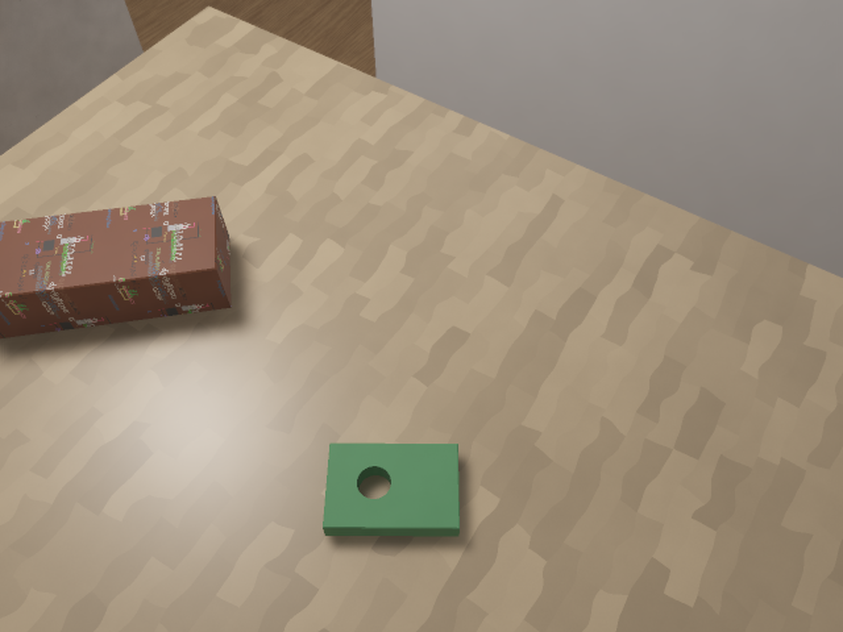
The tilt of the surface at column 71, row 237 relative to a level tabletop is 0°.
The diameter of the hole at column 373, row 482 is 0.7 in.
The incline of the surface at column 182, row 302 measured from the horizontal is 90°.
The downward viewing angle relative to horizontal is 56°.
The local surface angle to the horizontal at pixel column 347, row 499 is 0°.
